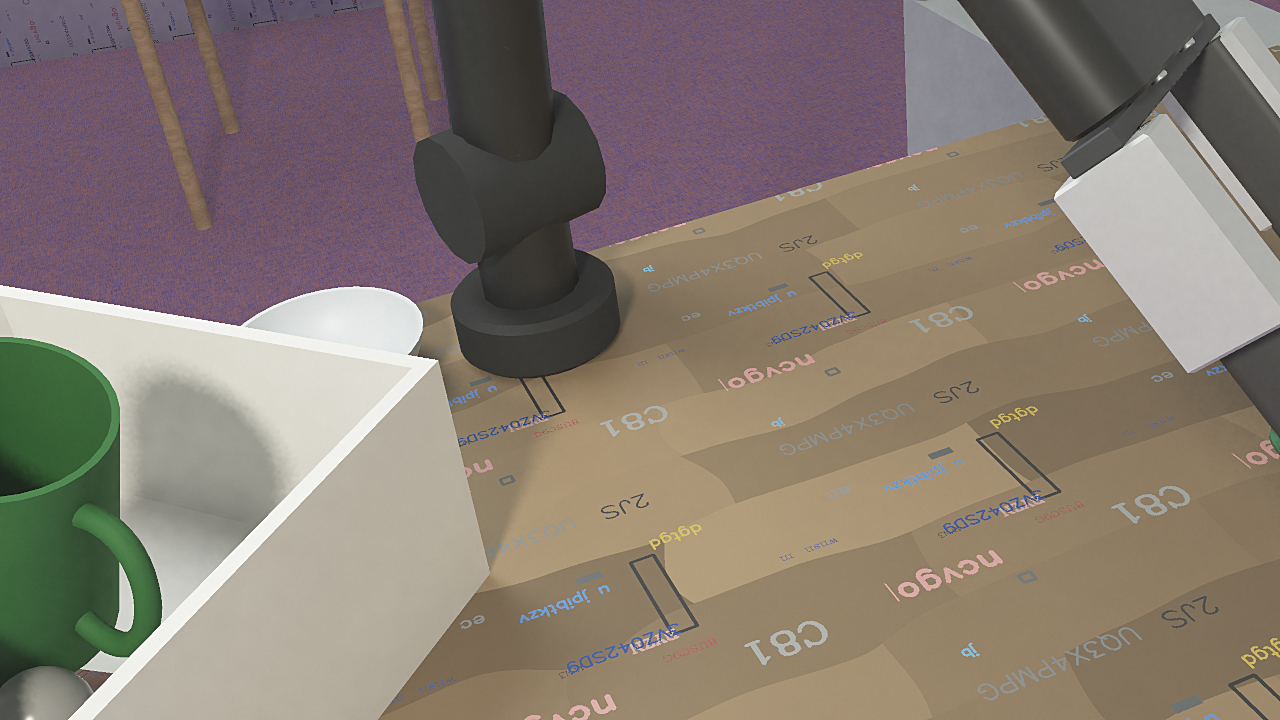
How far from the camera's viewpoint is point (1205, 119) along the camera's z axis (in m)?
0.436

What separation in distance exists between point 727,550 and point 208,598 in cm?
25.3

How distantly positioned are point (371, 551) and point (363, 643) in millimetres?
38

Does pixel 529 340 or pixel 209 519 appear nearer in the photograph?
pixel 209 519

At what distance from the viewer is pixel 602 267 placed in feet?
2.757

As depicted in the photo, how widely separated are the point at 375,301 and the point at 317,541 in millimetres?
306

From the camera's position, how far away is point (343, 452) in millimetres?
574

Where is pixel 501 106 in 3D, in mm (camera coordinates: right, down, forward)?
(-69, -127, 740)

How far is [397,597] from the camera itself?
619 mm

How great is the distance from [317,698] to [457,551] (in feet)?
0.337

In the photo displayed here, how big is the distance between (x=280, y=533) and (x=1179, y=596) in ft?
1.207

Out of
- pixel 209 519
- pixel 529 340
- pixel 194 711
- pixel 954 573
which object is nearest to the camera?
pixel 194 711

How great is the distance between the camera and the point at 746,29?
2823 mm

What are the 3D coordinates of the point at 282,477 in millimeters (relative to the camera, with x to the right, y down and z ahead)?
(-170, 56, 703)

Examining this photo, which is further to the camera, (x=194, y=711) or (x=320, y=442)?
(x=320, y=442)

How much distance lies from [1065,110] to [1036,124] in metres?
0.658

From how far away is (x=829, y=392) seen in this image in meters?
0.772

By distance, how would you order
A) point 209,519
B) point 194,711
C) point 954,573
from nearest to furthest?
point 194,711 → point 954,573 → point 209,519

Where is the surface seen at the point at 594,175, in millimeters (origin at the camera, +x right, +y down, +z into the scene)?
(-24, -98, 786)

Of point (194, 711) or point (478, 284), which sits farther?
point (478, 284)

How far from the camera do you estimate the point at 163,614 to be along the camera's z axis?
0.688m

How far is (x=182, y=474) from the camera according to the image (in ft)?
2.422

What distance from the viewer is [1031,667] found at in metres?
0.597
